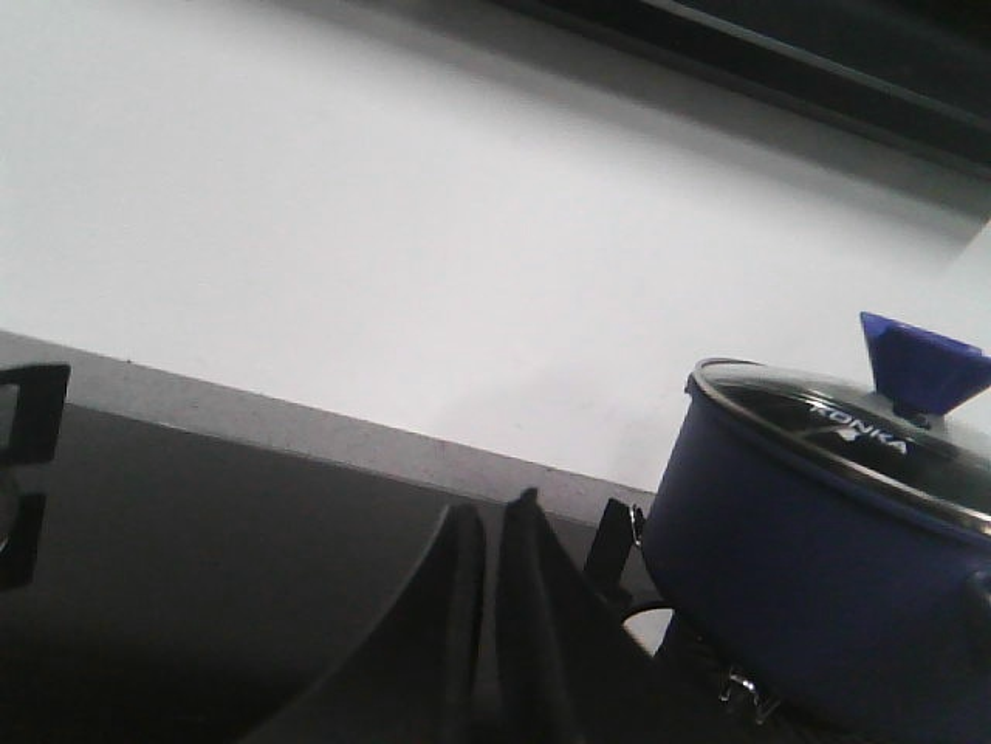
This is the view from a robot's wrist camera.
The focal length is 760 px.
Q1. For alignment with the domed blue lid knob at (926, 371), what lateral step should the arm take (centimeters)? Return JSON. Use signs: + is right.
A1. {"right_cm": 16.6}

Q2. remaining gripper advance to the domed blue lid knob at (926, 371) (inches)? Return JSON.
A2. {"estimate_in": 6.7}

